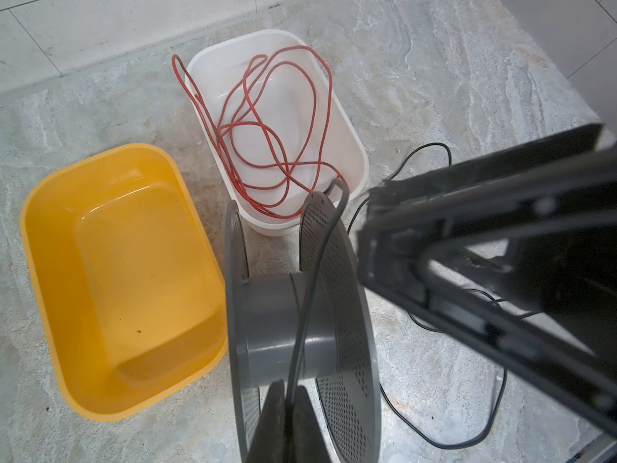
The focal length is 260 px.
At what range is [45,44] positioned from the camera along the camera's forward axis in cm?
34.1

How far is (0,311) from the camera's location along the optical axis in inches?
10.15

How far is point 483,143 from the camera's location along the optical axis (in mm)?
431

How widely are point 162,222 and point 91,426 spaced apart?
22.0 centimetres

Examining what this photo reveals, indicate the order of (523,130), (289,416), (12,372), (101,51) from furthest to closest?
(523,130), (101,51), (12,372), (289,416)

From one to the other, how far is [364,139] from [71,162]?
40.8 centimetres

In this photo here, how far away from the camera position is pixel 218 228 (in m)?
0.326

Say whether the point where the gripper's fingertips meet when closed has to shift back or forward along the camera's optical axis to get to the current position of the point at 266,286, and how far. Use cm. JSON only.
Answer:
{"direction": "forward", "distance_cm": 9.9}

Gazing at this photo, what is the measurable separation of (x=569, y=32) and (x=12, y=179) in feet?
3.002

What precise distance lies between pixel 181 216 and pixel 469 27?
1.861 feet

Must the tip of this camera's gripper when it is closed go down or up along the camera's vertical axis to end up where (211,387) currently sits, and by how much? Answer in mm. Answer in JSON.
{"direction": "down", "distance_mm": 107}

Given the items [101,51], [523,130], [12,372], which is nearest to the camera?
[12,372]

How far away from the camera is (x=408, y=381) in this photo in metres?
0.310

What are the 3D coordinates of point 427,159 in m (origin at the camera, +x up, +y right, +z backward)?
(0.096, 0.172, -0.407)

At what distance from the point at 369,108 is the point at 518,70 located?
0.275m

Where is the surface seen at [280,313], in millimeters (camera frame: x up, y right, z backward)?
(-54, -20, -177)

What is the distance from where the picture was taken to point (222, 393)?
27.2 cm

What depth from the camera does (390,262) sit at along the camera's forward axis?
64 mm

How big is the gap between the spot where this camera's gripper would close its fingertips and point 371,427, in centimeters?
6.3

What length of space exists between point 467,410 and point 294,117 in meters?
0.414

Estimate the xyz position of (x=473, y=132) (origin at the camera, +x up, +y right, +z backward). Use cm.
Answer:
(14.1, 25.0, -43.5)

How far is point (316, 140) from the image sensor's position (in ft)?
1.234

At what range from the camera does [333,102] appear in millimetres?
331

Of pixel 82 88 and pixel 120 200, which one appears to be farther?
pixel 82 88

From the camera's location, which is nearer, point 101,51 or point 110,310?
point 110,310

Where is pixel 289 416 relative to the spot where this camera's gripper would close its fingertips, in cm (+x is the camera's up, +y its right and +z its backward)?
(0.5, 0.5, 1.8)

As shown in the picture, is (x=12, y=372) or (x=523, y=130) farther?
(x=523, y=130)
